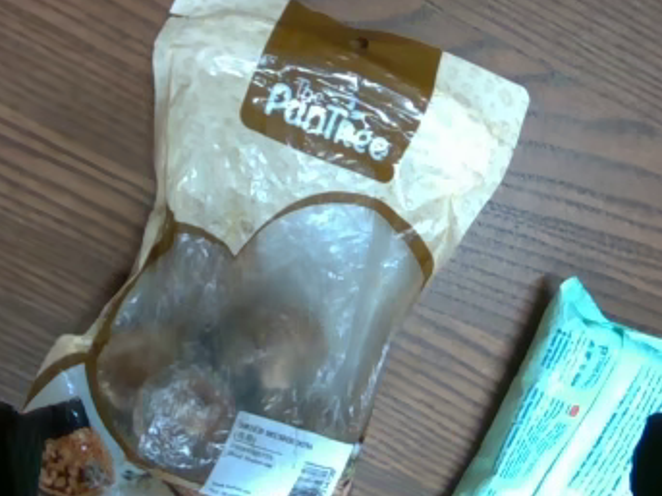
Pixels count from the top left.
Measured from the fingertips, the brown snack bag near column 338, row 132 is 6.7 in away.
